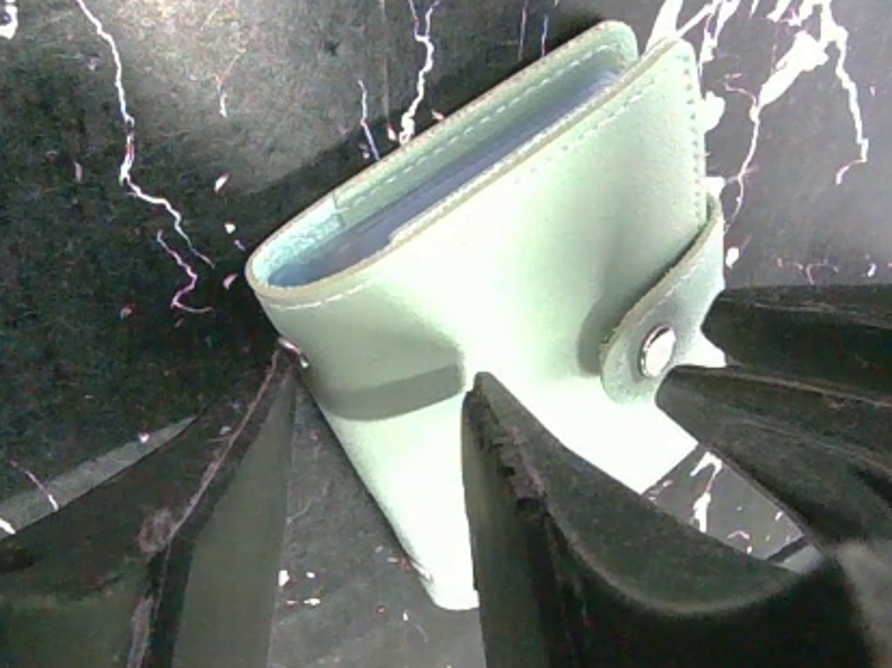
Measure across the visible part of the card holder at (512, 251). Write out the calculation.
Physical size ≈ 7.8 cm
Edges: (338, 438), (715, 202)
Size in the image = √((715 - 338)² + (438 - 202)²) = 445 px
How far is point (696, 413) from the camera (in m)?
0.150
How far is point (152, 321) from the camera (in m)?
0.139
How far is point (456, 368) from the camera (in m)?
0.150
